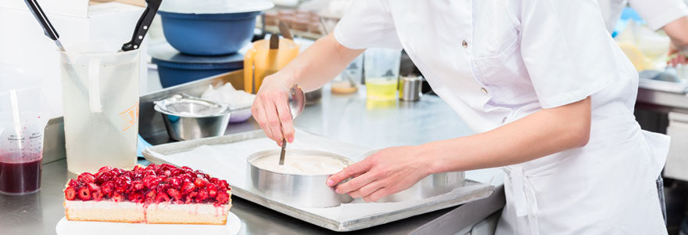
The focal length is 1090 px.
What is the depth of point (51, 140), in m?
2.002
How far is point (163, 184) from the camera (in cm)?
168.7
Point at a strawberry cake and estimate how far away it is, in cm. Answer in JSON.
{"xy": [148, 197], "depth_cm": 166.6}
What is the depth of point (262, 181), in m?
1.773
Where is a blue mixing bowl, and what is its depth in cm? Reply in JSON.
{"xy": [209, 31], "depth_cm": 254.7}
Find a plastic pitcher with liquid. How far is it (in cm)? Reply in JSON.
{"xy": [99, 105], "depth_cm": 187.7}
